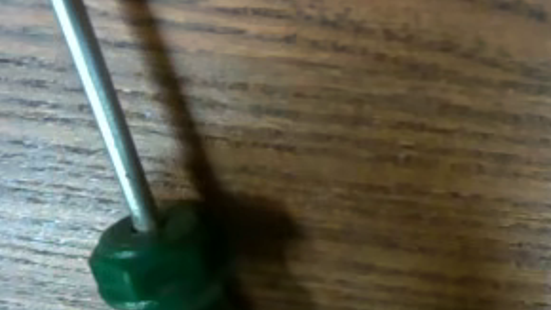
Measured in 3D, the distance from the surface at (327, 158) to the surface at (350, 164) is 0.3 cm.
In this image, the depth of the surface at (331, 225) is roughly 7.8 cm.
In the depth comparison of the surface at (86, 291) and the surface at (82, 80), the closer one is the surface at (82, 80).
